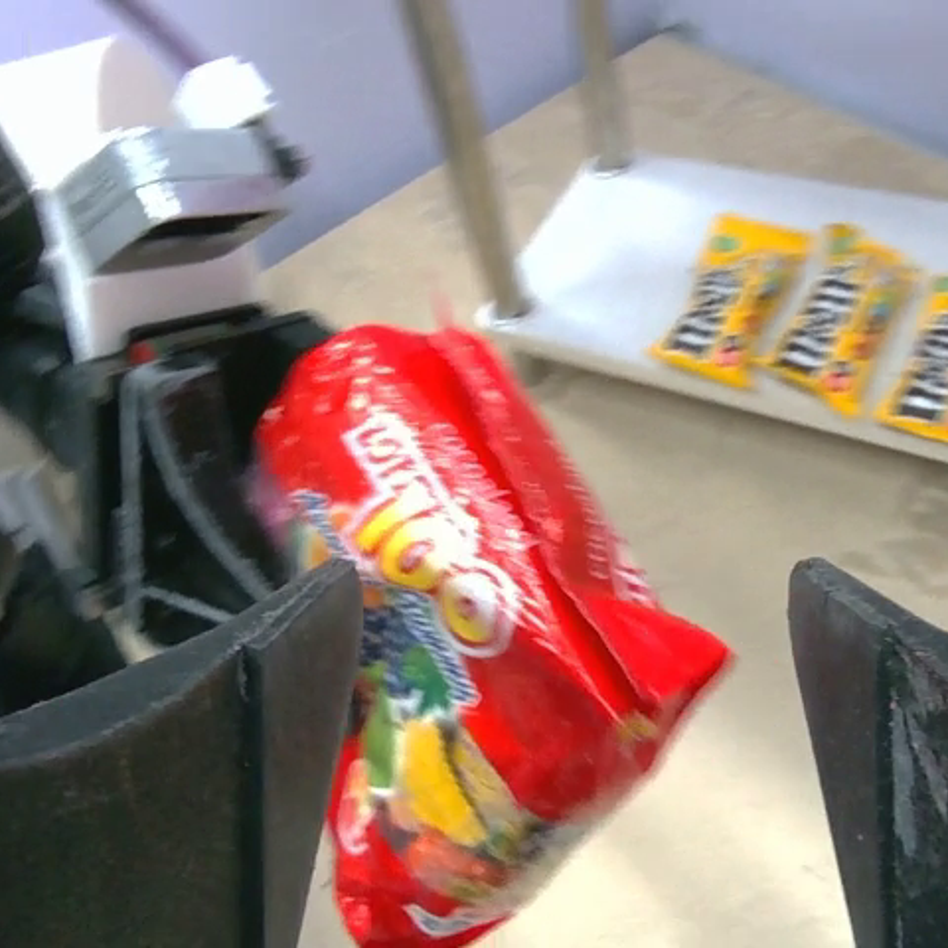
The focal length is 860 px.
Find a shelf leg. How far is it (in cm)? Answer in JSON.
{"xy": [443, 93], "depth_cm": 43.9}
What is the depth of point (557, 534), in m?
0.210
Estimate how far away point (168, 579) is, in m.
0.271
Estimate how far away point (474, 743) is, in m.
0.210
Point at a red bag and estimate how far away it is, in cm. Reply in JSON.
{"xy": [536, 676], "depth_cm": 19.6}
